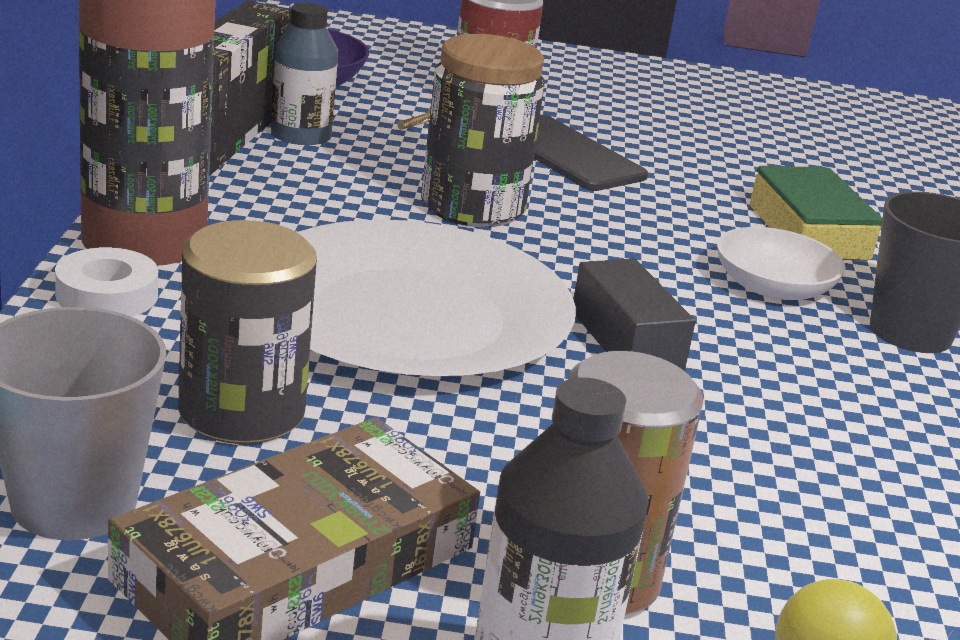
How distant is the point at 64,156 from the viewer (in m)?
2.92

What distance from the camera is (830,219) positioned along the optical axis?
1.13 meters

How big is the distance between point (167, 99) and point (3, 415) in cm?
32.0

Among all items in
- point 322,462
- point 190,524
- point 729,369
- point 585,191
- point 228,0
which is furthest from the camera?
point 228,0

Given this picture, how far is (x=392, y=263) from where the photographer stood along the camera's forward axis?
104.1cm

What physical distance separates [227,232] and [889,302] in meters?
0.48

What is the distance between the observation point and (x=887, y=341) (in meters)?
1.04

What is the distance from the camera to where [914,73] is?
4.14 metres

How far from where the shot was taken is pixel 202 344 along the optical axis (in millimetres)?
800

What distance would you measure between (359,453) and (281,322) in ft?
0.28

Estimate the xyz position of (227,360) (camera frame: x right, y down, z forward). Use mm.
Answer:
(-139, 22, 798)

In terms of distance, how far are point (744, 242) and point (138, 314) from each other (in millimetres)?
466

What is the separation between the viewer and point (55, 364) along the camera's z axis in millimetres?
762

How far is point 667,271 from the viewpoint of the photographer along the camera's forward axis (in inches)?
43.26

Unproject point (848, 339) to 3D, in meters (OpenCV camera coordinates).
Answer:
(0.263, 0.014, 1.036)

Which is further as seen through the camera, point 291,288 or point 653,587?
point 291,288

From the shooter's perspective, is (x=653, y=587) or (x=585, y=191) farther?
(x=585, y=191)
